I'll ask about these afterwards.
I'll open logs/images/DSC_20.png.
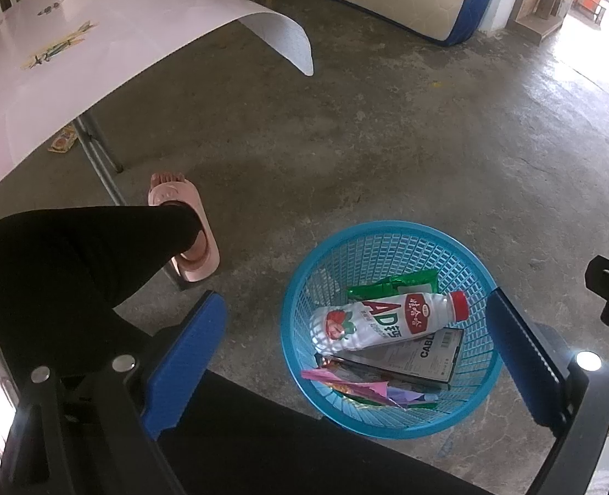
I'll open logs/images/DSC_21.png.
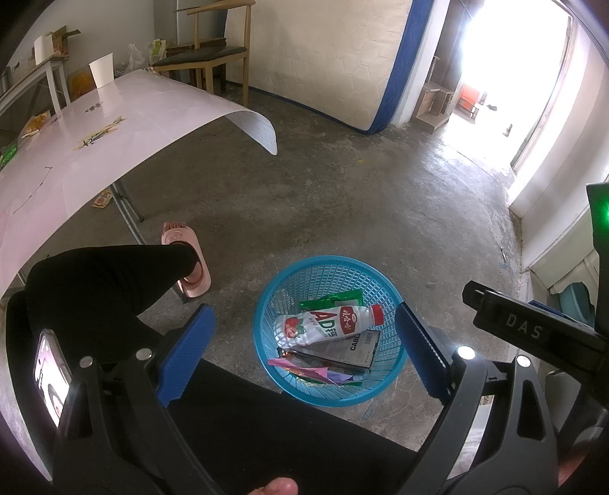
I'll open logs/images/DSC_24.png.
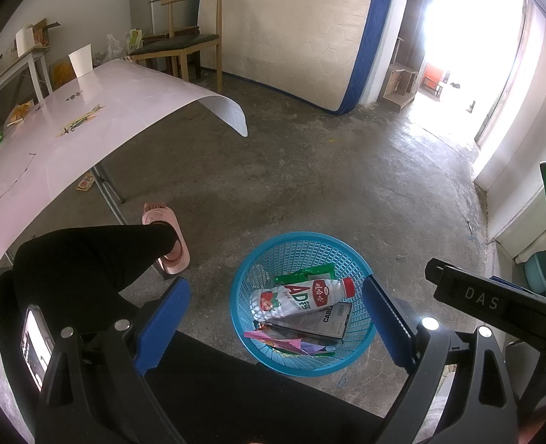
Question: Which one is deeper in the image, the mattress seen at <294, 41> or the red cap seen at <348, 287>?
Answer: mattress

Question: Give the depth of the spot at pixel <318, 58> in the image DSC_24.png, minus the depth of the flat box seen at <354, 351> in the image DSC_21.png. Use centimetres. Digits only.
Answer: 56.2

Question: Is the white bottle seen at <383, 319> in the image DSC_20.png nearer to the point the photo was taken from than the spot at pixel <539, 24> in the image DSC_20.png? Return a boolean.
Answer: true

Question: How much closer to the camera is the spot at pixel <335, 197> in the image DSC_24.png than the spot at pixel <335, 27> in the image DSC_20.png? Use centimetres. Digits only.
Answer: 28.5

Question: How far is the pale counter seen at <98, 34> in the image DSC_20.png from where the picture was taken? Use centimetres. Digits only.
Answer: 16.0

